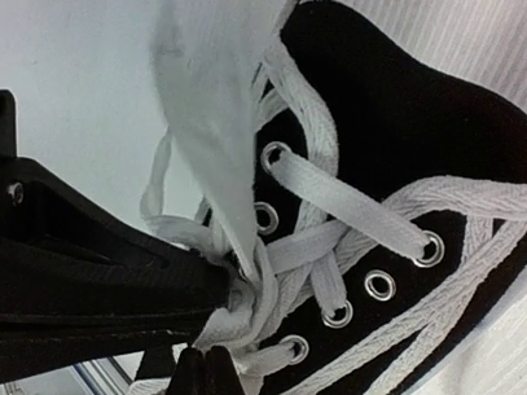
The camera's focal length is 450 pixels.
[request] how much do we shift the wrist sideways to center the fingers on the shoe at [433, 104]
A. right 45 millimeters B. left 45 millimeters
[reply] A.
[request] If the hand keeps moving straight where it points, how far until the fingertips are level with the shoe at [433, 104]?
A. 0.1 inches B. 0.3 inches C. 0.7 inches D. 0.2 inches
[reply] C.
